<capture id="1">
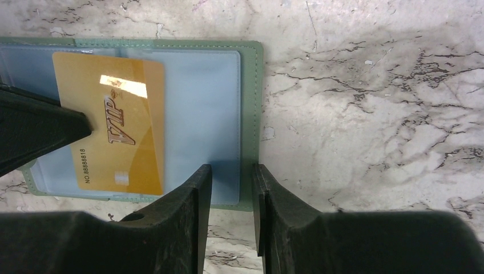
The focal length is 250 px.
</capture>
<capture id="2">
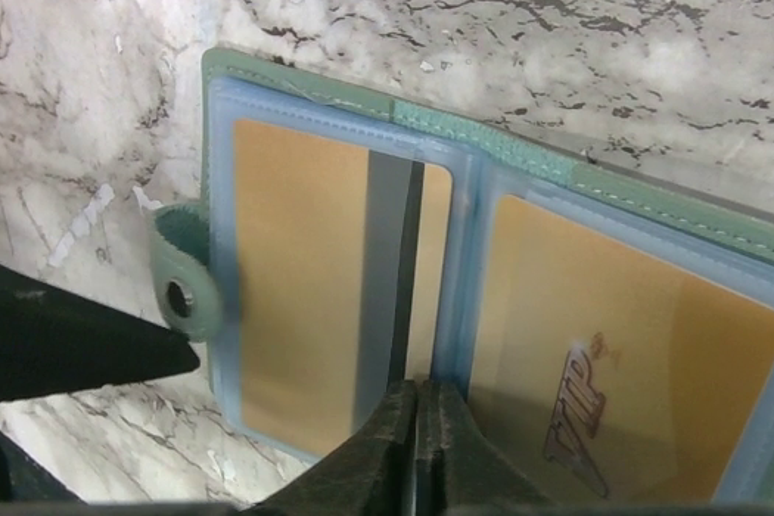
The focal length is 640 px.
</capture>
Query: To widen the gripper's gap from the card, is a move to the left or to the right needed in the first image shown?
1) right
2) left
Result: 1) right
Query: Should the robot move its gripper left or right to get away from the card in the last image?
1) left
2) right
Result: 1) left
